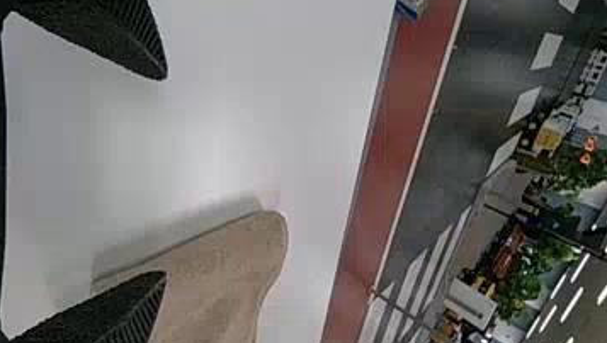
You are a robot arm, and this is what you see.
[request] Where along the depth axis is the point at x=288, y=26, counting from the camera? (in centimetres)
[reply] 30.0
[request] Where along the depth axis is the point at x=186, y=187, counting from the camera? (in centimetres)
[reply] 28.9
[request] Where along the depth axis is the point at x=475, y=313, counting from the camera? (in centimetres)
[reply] 663.8
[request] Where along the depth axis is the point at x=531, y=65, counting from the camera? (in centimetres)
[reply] 513.9
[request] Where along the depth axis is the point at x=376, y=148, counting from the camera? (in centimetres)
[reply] 242.3
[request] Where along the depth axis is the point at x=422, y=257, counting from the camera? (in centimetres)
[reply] 471.5
